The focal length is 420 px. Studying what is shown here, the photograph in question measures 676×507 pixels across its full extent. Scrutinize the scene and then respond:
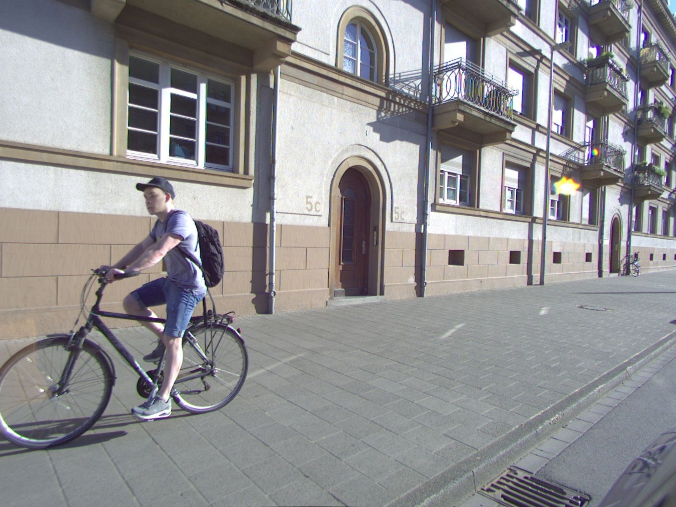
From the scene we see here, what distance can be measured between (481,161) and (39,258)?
11.3 metres

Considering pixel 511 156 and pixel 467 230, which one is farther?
pixel 511 156

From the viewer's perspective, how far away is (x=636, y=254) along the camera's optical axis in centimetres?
2338

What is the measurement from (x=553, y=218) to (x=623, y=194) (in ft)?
29.7

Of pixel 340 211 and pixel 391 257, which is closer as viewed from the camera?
pixel 340 211

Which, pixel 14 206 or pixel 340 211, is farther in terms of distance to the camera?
pixel 340 211

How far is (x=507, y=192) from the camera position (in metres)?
13.7

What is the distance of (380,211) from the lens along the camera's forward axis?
31.9ft

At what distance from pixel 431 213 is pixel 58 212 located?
27.5 feet

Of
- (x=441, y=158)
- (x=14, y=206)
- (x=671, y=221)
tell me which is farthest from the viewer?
(x=671, y=221)

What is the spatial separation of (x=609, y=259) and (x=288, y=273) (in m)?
19.2

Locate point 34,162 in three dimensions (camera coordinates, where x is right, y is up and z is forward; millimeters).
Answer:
(-3891, 1122, 5137)

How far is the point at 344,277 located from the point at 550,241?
1033cm

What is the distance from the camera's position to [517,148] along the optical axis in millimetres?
14019

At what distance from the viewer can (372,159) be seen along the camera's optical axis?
371 inches

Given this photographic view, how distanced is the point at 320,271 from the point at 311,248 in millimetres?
503

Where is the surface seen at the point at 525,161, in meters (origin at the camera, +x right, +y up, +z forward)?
(6.31, 2.98, 14.56)

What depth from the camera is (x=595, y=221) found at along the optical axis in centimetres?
2008

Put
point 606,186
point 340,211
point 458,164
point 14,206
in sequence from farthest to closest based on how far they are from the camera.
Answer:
point 606,186 > point 458,164 > point 340,211 > point 14,206

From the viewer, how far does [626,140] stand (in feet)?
72.7

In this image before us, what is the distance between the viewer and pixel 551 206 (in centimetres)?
1675

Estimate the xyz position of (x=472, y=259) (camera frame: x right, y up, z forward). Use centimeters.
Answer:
(391, -17, 1249)

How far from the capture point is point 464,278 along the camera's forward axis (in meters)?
12.2
